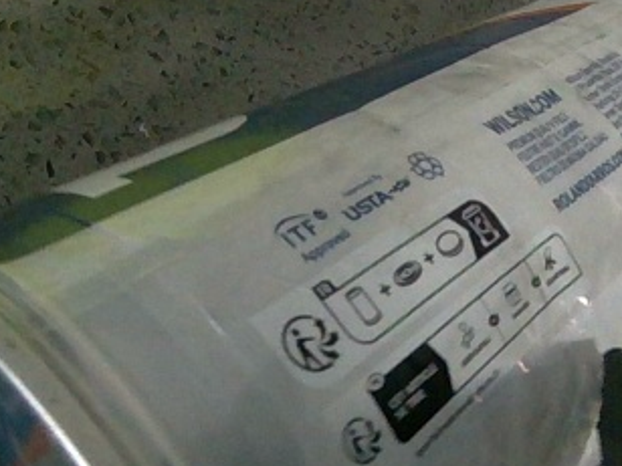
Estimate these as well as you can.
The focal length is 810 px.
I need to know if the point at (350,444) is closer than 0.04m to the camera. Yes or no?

no

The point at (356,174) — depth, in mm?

I'd estimate 92mm.

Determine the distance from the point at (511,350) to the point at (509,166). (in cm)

My estimate is 2.5cm.

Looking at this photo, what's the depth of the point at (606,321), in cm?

The point at (606,321) sits about 10.6cm away.

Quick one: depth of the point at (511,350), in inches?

It's roughly 3.6in from the lens.

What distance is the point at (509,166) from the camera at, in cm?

Estimated at 10.4cm.

